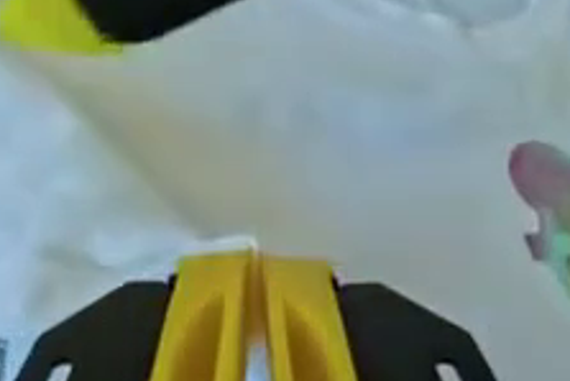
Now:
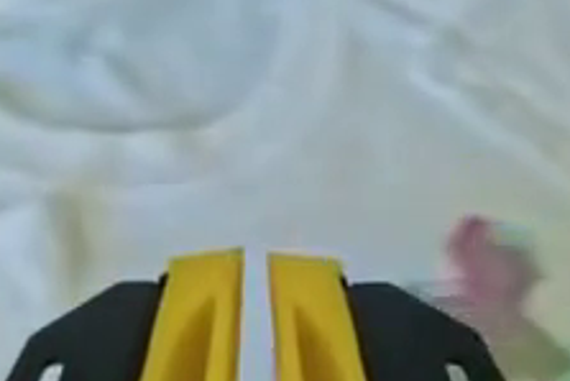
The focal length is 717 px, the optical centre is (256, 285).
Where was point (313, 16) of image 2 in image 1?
out of view
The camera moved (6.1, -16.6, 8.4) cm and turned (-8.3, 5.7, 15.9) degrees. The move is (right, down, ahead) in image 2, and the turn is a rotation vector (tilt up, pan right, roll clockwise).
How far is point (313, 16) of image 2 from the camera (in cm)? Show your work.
Same point in image 1: out of view, so can't triangulate
Depth ~ 33.2 cm
